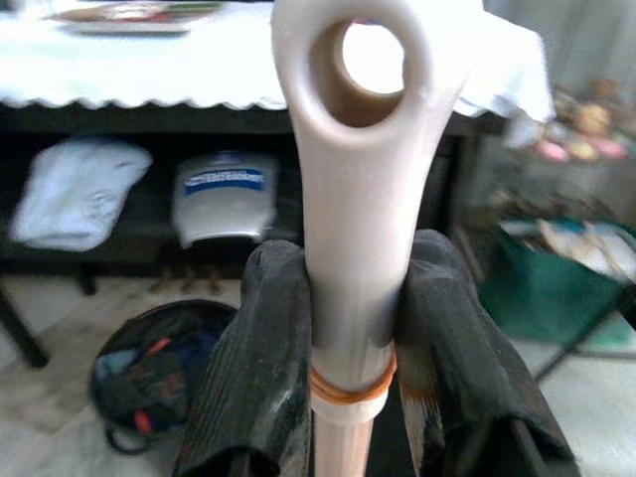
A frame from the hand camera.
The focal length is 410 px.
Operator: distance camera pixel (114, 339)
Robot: 0.736 m
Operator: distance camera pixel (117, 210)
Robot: 0.719 m
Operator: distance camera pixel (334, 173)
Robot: 0.064 m
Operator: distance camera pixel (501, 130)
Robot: 0.647 m
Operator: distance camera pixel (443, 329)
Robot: 0.064 m
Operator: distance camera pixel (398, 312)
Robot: 0.087 m
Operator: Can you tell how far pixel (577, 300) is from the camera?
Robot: 0.942 m
